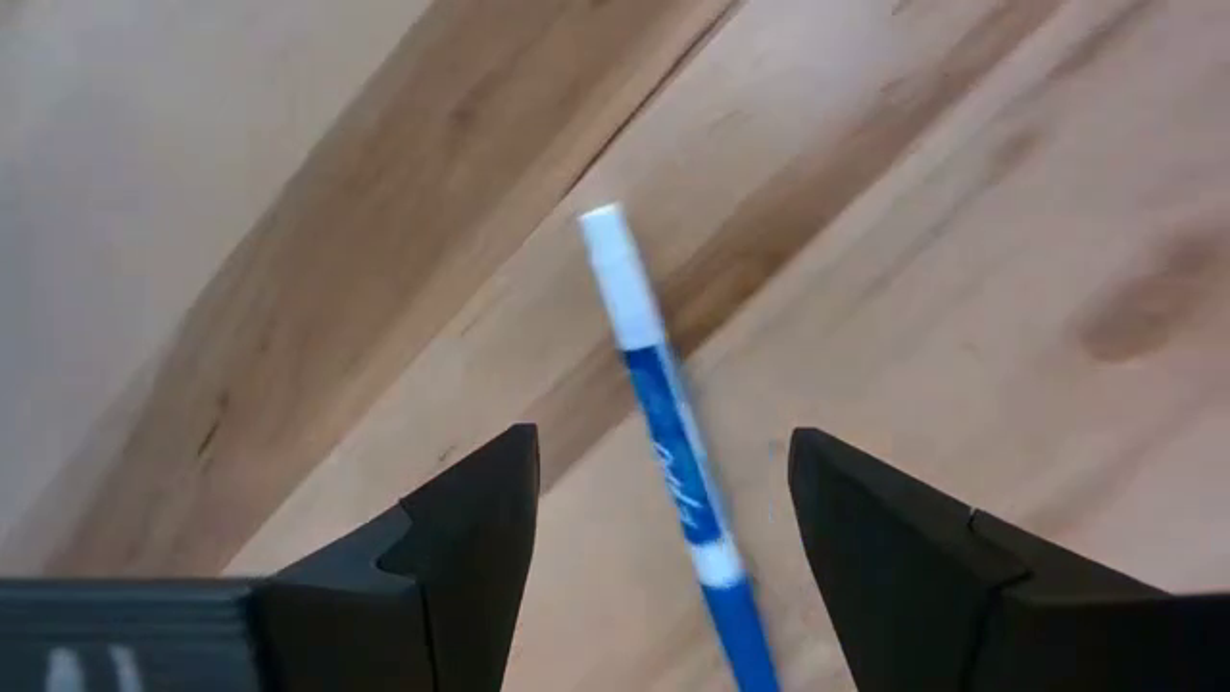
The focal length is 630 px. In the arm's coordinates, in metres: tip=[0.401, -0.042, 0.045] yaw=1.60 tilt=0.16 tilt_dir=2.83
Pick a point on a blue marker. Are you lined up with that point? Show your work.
Blue marker: at (664, 433)
Spot straight below the gripper: (658, 412)
Gap right in the image: about 0.001 m
Gap up in the image: about -0.005 m
Image right, in the arm's axes = (cos(yaw), sin(yaw)) = (cos(1.60), sin(1.60)) = (-0.029, 1.000)
Image up, in the arm's axes = (-sin(yaw), cos(yaw)) = (-1.000, -0.029)
Move = gap right * image right + gap up * image up = 0.001 * (-0.029, 1.000) + (-0.005) * (-1.000, -0.029) = (0.005, 0.001) m
New position = tip + move = (0.401, -0.042) + (0.005, 0.001) = (0.406, -0.041) m
Length of the move = sqrt(0.005^2 + 0.001^2) = 0.005 m
Lined up (within 0.02 m)? 0.005 < 0.02, so yes
